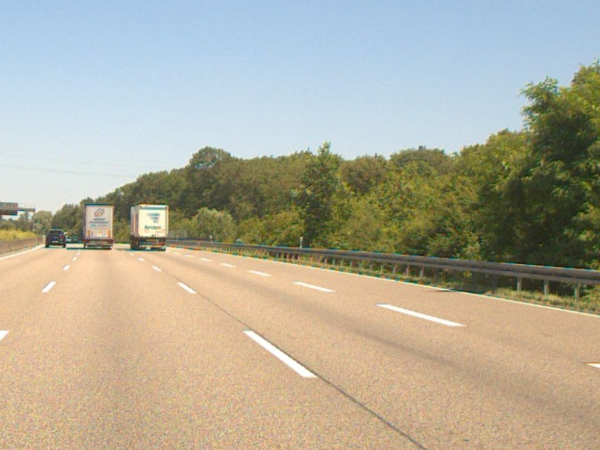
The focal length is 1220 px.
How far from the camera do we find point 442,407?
11034 millimetres

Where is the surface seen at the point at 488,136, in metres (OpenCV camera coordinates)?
(5.90, -2.66, 39.95)

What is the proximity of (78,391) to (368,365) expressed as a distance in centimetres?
403

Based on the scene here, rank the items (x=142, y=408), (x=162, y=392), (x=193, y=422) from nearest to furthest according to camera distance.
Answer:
(x=193, y=422) < (x=142, y=408) < (x=162, y=392)

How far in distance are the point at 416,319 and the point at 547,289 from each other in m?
10.4

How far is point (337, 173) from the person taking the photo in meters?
76.2

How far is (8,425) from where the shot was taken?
9355 millimetres

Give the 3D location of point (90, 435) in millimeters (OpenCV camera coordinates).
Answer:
(-1562, 1499, 9047)

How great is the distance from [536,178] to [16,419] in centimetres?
2555

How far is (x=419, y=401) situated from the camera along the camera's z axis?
11367 millimetres

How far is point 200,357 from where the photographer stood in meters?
14.8

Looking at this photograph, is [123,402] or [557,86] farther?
[557,86]

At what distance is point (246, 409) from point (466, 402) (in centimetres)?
215

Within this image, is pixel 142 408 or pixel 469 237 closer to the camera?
pixel 142 408

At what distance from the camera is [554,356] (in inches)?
631

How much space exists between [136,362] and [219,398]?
321cm

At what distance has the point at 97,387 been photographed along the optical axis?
38.6 ft

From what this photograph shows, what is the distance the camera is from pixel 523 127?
127 feet

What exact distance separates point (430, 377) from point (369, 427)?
366cm

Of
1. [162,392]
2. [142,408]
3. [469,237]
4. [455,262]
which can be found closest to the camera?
[142,408]

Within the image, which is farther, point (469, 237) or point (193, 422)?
point (469, 237)

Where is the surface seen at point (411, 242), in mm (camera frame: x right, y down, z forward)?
(4254, 632, 48291)

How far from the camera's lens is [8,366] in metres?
13.4
